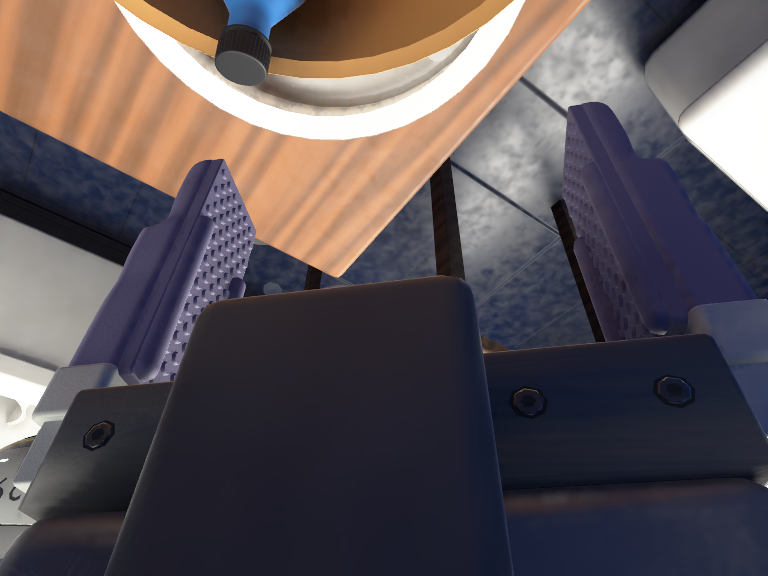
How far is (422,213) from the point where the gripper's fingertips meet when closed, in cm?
155.6

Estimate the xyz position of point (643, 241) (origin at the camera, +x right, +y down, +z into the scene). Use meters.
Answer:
(0.049, -0.009, 0.099)

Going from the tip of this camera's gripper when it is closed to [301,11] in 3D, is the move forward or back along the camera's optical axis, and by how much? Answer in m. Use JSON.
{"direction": "forward", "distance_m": 0.216}

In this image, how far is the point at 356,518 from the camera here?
4.0cm

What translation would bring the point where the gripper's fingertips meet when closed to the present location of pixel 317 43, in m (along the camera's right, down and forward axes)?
(-0.047, -0.128, 0.194)

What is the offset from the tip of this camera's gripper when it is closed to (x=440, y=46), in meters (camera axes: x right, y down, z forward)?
(0.031, -0.113, 0.165)

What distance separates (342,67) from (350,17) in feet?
0.182

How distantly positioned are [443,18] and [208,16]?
0.489ft

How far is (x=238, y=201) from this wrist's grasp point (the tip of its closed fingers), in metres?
0.048

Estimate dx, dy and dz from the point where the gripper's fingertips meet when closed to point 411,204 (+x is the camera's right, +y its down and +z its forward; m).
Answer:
(0.083, -0.230, 1.514)

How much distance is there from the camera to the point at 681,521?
0.180 feet

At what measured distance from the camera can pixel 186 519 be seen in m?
0.042

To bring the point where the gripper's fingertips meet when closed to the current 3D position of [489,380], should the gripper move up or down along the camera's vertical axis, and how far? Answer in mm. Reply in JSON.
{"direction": "down", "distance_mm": 46}

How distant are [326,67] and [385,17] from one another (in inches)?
2.32

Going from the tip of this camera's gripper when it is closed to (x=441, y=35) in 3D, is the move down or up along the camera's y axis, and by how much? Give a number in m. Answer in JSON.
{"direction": "up", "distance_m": 0.118}

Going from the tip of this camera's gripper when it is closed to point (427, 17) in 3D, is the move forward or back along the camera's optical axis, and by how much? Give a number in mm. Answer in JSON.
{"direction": "forward", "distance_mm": 179}

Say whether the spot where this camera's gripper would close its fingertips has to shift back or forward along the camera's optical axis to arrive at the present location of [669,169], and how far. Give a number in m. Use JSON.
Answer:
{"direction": "back", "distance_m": 0.043}

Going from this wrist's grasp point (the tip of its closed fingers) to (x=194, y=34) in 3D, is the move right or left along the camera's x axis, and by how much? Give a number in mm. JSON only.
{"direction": "left", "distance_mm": 120}

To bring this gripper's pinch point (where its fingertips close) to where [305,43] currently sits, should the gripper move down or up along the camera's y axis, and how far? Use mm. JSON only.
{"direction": "up", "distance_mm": 128}

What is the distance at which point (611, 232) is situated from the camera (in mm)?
104
